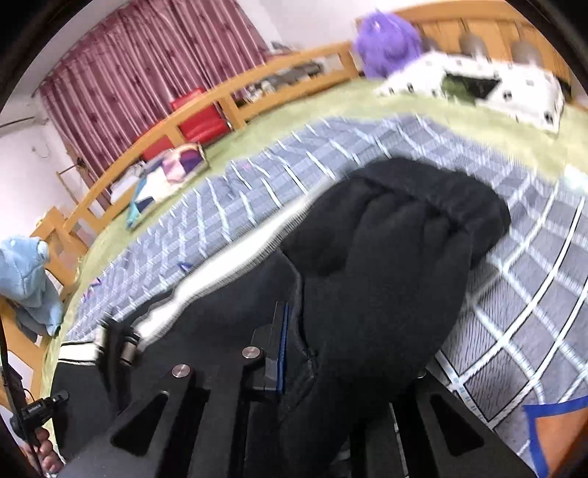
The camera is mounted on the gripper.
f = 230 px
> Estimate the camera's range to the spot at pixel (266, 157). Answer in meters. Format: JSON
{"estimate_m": 0.475}
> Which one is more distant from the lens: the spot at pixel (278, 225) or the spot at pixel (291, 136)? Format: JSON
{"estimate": "spot at pixel (291, 136)"}
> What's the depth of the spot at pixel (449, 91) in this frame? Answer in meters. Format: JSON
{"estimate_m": 0.404}
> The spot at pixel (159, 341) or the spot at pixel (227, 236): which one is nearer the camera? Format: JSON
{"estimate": "spot at pixel (159, 341)"}
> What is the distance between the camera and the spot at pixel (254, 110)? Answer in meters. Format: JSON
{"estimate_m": 0.884}
